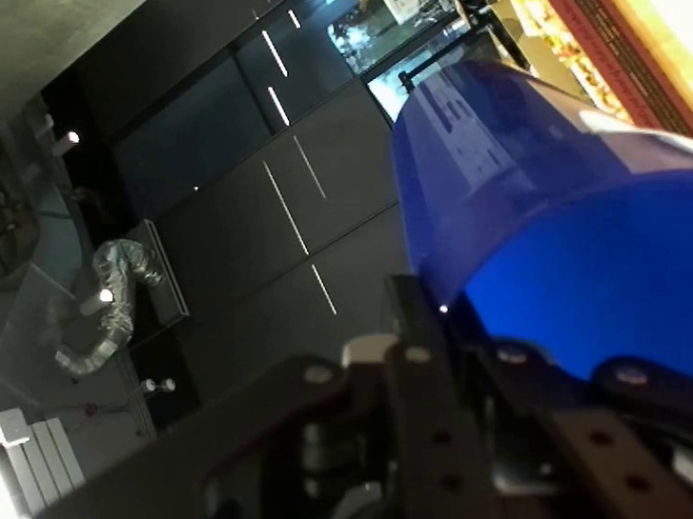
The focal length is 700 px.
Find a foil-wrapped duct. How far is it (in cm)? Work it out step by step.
Pixel: (123, 262)
Edges: (74, 375), (140, 243)
Size in pixels = sqrt((140 - 74)^2 + (375 - 243)^2) = 148 px
Actual size ≈ 112.6 cm
Distance from the camera = focal length * actual size / size in pixels = 700 * 112.6 / 148 = 532.6 cm
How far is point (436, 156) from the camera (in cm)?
19.0
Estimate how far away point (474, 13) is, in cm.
578.6
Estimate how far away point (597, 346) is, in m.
0.203
